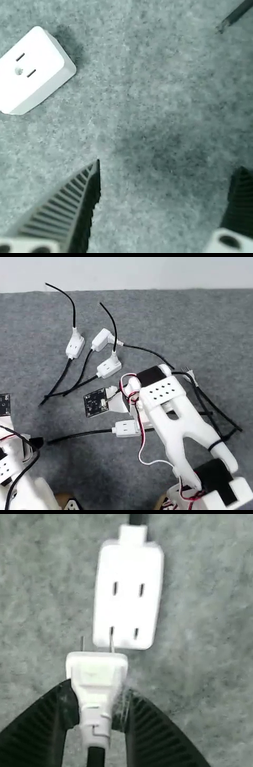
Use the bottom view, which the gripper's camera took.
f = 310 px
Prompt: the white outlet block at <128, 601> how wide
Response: Approximately 0.033 m.

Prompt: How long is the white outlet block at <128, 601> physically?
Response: Approximately 0.062 m.

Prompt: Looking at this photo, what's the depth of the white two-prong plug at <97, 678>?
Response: Approximately 0.123 m.

